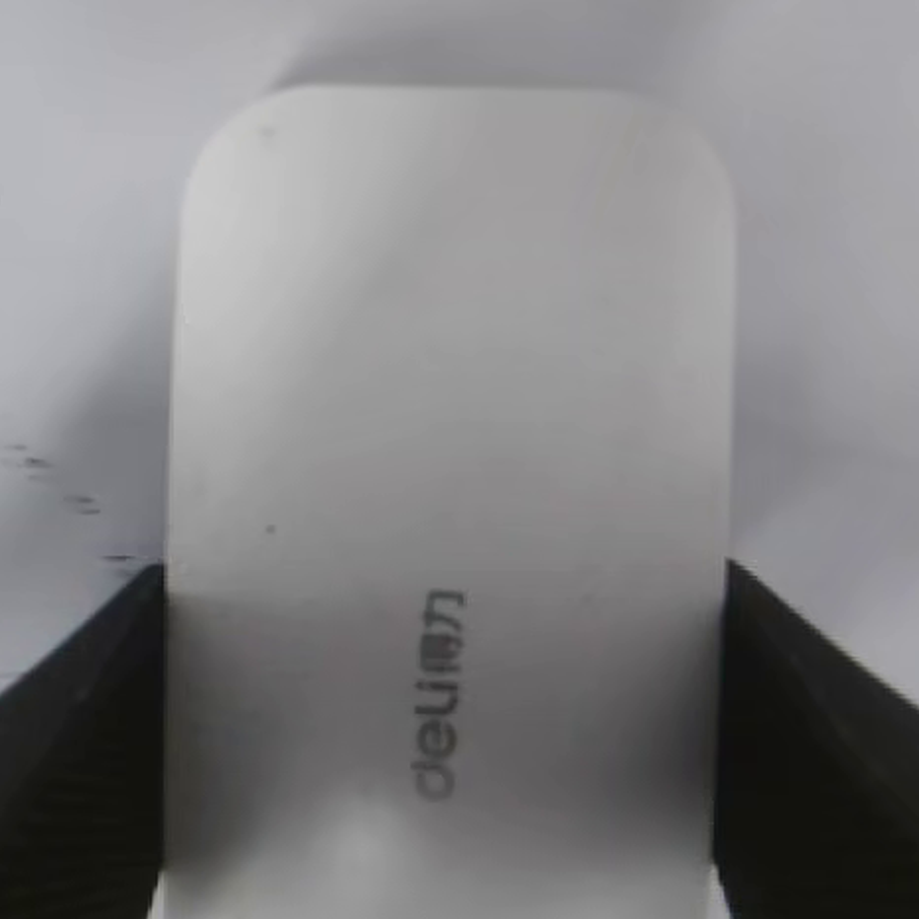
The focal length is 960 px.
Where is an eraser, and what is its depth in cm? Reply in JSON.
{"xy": [452, 381], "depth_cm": 10.3}
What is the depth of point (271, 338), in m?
0.103
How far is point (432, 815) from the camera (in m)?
0.104
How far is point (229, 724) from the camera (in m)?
0.104
